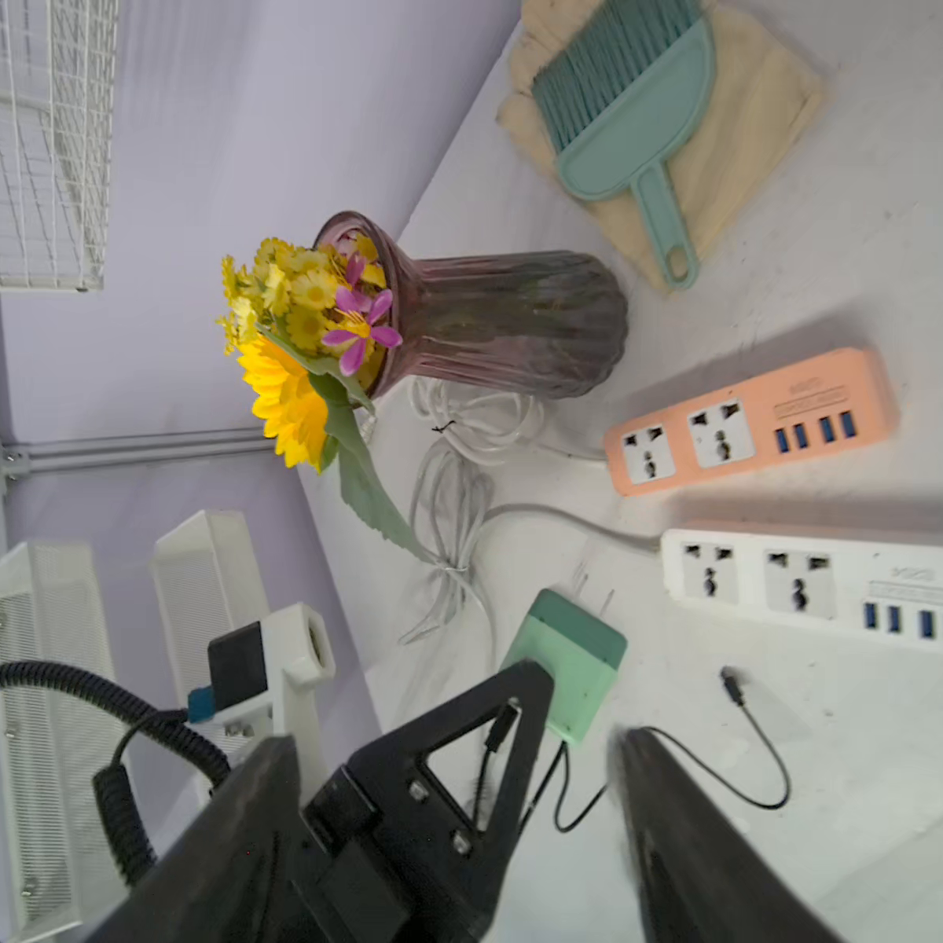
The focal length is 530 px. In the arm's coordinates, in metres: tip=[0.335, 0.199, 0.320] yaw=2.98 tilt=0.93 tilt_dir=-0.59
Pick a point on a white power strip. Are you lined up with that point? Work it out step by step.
White power strip: pixel (882, 587)
Where the gripper would land if lowered vertically: (892, 515)
Offset right in the picture ≈ 0.004 m
Offset up in the picture ≈ -0.031 m
Picture right, in the arm's axes = (cos(yaw), sin(yaw)) = (cos(2.98), sin(2.98)) = (-0.987, 0.161)
Picture up, in the arm's axes = (-sin(yaw), cos(yaw)) = (-0.161, -0.987)
Move = offset right · picture right + offset up · picture up = 0.004 · (-0.987, 0.161) + (-0.031) · (-0.161, -0.987) = (0.001, 0.031) m
Goal = tip + move = (0.335, 0.199) + (0.001, 0.031) = (0.336, 0.230) m
Distance to move = √(0.001² + 0.031²) = 0.031 m
Lined up (within 0.02 m)? 0.031 ≥ 0.02, so no
